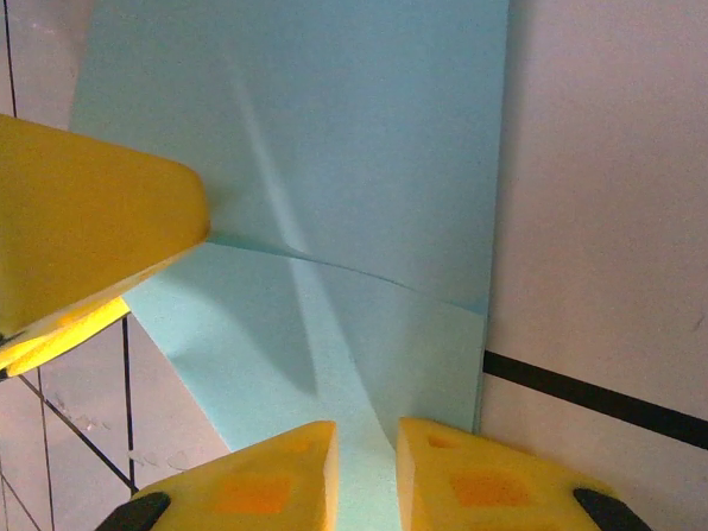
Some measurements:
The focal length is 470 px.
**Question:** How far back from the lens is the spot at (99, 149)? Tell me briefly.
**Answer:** 7.8 cm.

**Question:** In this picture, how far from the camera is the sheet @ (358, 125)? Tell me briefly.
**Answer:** 9.2 cm from the camera.

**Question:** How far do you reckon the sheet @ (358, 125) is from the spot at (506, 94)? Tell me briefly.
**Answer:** Approximately 3.0 cm.

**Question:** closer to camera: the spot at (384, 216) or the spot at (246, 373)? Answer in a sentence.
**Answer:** The spot at (384, 216) is nearer the lens.

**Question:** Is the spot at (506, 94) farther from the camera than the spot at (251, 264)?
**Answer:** No

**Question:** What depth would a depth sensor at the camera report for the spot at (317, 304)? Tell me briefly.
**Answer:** Depth: 10.4 cm.

